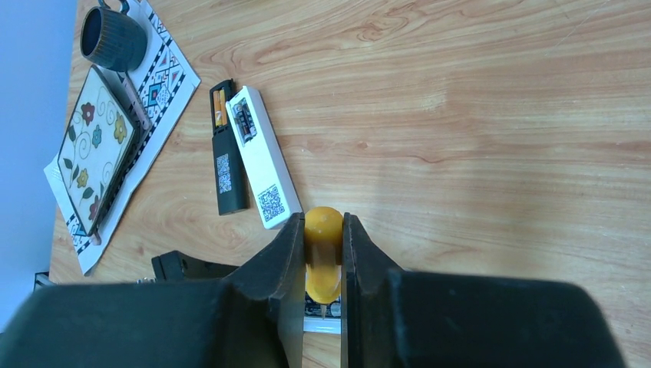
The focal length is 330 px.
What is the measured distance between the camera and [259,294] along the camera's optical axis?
6.7 centimetres

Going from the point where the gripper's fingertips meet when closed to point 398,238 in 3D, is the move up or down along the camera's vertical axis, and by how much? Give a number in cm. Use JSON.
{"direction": "down", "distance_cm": 2.6}

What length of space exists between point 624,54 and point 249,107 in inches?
11.32

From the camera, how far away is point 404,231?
25.2 cm

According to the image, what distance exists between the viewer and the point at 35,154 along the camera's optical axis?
666mm

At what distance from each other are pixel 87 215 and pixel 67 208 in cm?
11.5

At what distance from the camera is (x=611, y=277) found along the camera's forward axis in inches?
7.22

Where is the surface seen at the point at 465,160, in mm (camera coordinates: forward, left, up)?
(232, -101, 15)

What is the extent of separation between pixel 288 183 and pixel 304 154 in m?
0.032

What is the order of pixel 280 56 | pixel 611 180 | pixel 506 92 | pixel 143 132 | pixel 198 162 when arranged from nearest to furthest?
pixel 611 180, pixel 506 92, pixel 280 56, pixel 198 162, pixel 143 132

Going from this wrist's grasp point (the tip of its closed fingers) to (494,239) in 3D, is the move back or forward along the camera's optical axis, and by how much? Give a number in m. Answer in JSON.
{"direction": "forward", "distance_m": 0.069}

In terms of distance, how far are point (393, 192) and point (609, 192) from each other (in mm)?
131

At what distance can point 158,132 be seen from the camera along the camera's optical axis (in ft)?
1.515

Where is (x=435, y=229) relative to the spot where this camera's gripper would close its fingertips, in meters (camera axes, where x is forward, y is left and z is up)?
(0.090, -0.089, -0.017)

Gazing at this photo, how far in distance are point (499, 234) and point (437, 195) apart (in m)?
0.048

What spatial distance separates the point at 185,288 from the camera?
0.034 meters

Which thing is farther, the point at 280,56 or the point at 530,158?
the point at 280,56

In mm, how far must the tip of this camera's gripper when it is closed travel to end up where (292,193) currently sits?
160

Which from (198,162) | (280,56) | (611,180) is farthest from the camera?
(198,162)

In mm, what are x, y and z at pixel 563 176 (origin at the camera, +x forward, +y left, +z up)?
(199, -147, 3)

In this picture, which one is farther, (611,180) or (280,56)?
(280,56)

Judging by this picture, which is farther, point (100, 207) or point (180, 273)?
point (100, 207)

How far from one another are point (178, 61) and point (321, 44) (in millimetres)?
240

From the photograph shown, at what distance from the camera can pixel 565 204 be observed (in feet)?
0.649

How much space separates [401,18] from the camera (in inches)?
10.53

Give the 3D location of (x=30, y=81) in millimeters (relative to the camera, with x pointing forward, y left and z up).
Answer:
(652, 583, 201)

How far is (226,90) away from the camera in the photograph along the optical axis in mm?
369
